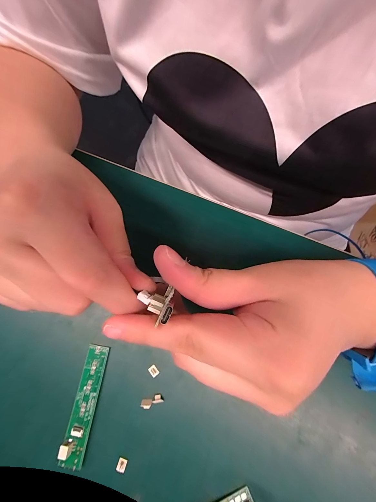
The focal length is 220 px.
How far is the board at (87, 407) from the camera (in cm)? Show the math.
Edges: (98, 344), (67, 469)
Actual span ≈ 10.1 cm
Apparent span = √((98 − 67)² + (469 − 344)²) = 129 px
Distance from the camera = focal length × actual span ÷ apparent span = 220 × 10.1 ÷ 129 = 17.2 cm
